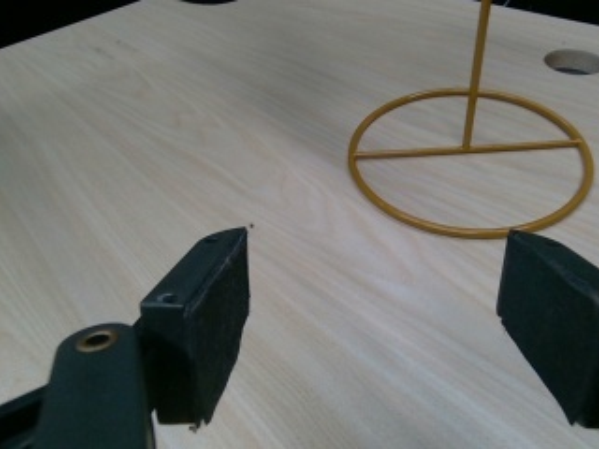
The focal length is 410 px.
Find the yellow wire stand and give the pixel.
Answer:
(470, 159)

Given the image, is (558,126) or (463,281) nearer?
(463,281)

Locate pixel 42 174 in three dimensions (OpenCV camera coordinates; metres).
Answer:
(-0.198, -0.038, 0.332)

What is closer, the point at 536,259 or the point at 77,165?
the point at 536,259

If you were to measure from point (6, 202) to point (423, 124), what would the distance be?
1.028 feet

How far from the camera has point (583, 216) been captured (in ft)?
0.73

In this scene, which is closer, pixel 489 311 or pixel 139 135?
pixel 489 311

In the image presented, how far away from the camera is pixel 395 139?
295 millimetres

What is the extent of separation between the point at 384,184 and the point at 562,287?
0.638ft

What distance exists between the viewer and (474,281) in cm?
20.5

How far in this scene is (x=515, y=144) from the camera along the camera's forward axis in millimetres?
266

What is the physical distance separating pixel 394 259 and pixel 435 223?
34 mm

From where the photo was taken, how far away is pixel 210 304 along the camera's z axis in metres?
0.08

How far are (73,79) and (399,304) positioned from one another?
0.42 meters

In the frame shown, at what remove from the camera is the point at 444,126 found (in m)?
0.30

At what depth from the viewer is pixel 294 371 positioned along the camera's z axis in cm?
18.9

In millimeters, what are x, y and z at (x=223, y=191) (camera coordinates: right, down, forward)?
(-51, -22, 284)

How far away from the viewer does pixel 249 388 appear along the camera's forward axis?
0.614ft
